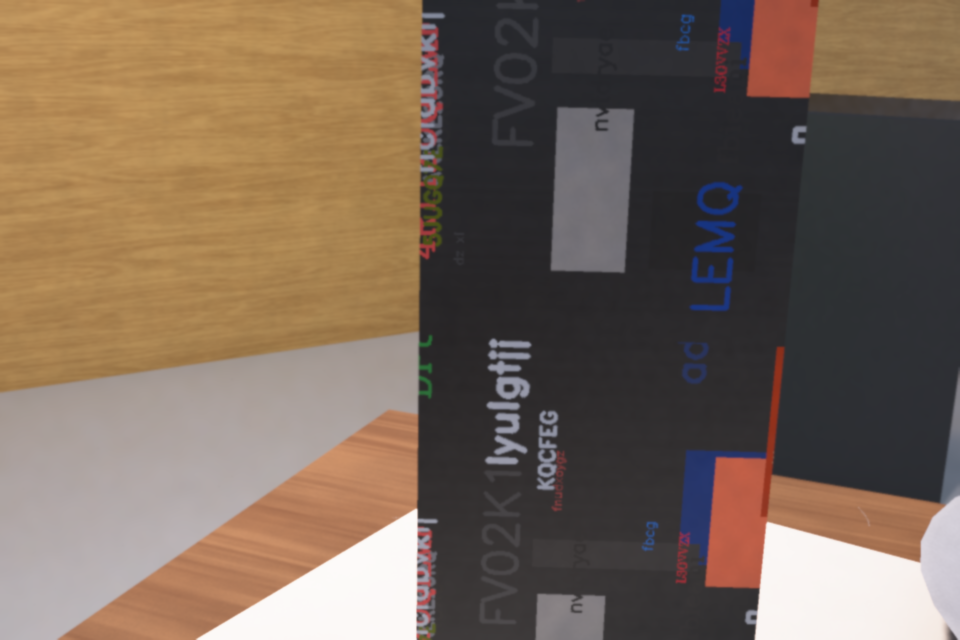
Distance from camera: which is greater, pixel 630,226 or pixel 230,51? Answer: Pixel 230,51.
What is the depth value of pixel 825,9 in feet? No need to be exact. Answer: 12 feet.
i need the depth for pixel 86,420
[feet] No need to be exact. Answer: 8 feet.
For this image, determine the depth of pixel 347,147. [feet] No need to be exact. Answer: 10 feet.
How far from pixel 825,9 is pixel 86,420 in feet? No need to be exact. Answer: 9 feet.
